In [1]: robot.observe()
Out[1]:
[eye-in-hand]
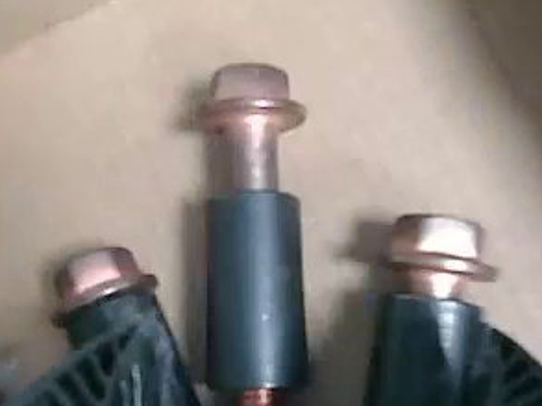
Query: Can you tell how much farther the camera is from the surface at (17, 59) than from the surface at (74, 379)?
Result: 0.07 m
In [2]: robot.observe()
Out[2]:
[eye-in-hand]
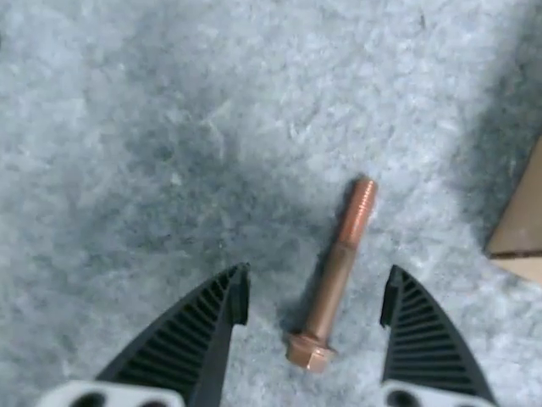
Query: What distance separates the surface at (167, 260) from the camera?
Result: 0.15 m
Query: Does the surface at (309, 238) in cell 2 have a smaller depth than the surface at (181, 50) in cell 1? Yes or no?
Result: yes
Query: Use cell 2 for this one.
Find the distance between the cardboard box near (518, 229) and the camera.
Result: 0.13 m
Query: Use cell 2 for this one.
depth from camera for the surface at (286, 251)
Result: 0.15 m
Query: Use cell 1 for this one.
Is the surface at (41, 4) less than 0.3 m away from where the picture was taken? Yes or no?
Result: yes
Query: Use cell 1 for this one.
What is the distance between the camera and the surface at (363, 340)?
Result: 0.15 m
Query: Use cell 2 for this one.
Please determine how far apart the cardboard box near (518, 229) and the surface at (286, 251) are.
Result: 0.08 m
